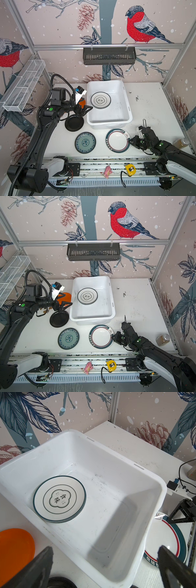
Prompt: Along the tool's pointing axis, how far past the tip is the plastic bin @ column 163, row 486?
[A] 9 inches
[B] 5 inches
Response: [A] 9 inches

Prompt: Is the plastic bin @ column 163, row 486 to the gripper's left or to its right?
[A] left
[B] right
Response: [B] right

